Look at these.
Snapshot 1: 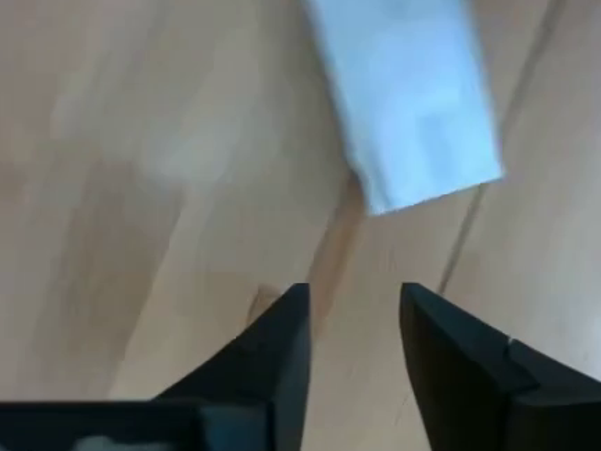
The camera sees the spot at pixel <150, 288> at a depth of 14 centimetres.
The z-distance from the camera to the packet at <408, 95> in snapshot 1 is 15 centimetres.
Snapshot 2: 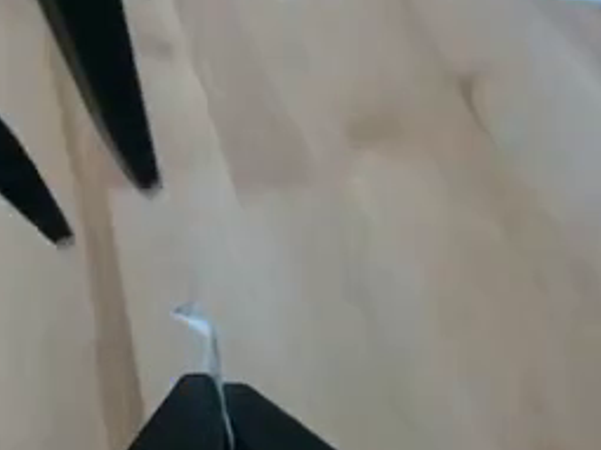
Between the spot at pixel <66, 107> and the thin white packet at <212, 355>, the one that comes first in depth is the thin white packet at <212, 355>.
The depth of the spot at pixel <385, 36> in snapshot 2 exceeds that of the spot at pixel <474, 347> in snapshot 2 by 9 centimetres.
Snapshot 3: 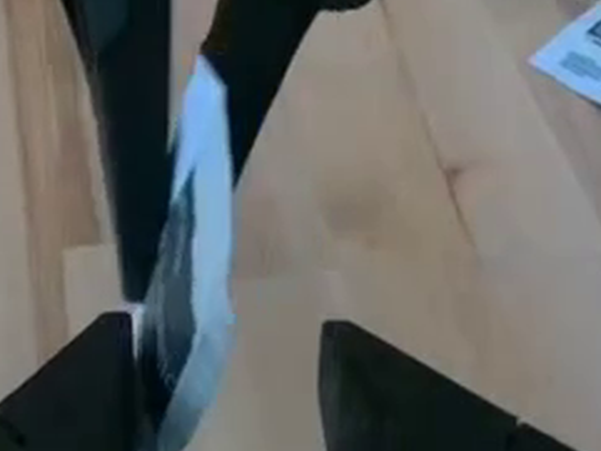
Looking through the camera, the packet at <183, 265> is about 10 centimetres away.
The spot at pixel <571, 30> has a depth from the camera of 34 centimetres.
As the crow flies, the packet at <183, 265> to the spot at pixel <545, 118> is 23 centimetres.
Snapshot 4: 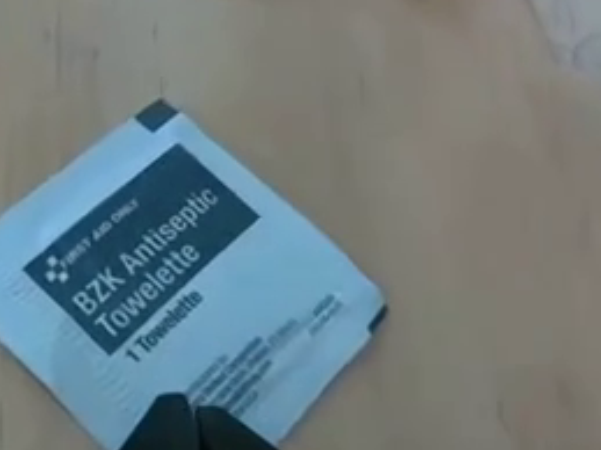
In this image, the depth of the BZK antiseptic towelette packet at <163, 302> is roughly 11 centimetres.
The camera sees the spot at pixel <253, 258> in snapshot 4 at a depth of 12 centimetres.
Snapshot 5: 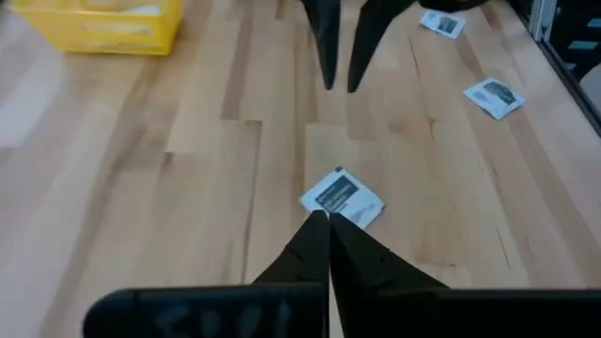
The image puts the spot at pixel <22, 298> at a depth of 21 centimetres.
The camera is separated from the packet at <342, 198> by 27 centimetres.
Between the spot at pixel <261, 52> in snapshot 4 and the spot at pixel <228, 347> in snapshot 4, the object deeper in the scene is the spot at pixel <261, 52> in snapshot 4.
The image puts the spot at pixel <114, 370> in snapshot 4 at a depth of 11 centimetres.
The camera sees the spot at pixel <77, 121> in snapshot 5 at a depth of 30 centimetres.
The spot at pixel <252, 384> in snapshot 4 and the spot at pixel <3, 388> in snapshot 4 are 4 centimetres apart.
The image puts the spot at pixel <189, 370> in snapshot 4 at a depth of 11 centimetres.
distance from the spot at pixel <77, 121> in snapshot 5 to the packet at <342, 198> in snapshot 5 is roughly 27 centimetres
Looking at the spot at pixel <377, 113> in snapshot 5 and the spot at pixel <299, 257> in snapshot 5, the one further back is the spot at pixel <377, 113> in snapshot 5.
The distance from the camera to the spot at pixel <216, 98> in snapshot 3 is 11 centimetres.
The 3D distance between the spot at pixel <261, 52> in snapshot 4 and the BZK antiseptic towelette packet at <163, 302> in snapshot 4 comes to 6 centimetres.
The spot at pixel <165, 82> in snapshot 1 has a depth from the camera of 14 centimetres.
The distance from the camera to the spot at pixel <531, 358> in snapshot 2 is 22 centimetres.
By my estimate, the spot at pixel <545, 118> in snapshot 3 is 31 centimetres from the camera.
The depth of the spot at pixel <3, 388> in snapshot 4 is 10 centimetres.
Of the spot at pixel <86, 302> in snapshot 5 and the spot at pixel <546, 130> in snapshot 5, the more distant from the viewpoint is the spot at pixel <546, 130> in snapshot 5.
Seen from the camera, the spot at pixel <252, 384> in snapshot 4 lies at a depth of 11 centimetres.
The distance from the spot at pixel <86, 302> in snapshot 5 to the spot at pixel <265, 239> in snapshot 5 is 13 centimetres.
